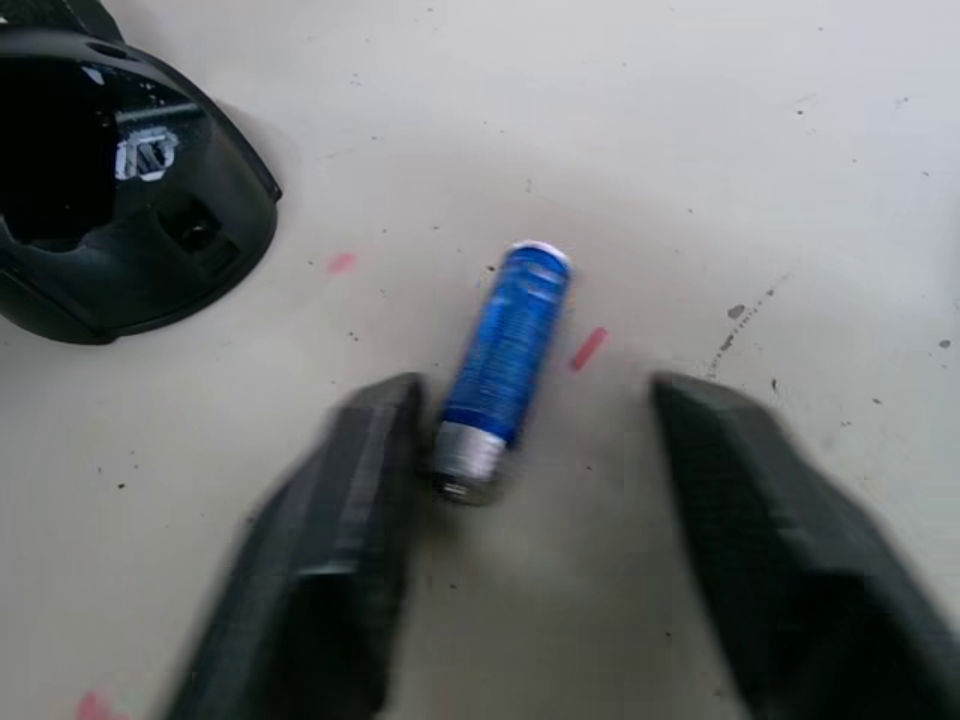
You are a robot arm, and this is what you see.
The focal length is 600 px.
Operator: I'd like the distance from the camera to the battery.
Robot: Its depth is about 0.099 m.
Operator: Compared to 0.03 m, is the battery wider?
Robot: no
